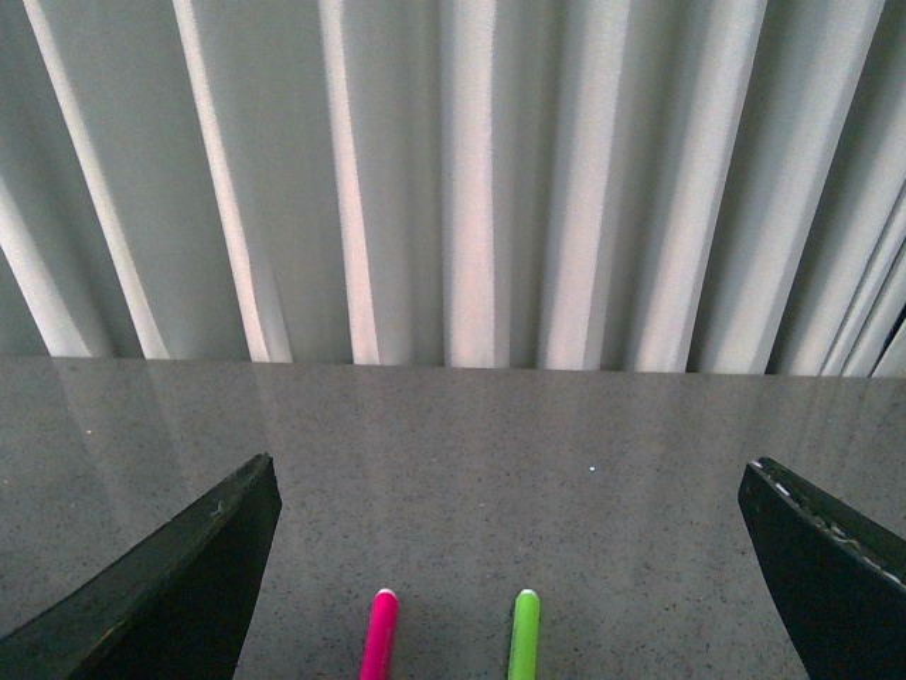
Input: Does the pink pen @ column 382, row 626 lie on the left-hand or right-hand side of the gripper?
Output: left
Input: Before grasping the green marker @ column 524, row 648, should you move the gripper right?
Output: yes
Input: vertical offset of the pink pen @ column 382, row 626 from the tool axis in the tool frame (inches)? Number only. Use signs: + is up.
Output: -10.5
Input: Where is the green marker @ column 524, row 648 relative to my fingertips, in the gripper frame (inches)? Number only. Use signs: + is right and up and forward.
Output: 1.4, -10.4, 5.2
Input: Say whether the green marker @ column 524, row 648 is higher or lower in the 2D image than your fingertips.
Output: lower
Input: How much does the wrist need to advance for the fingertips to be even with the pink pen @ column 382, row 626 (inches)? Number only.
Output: 5.7
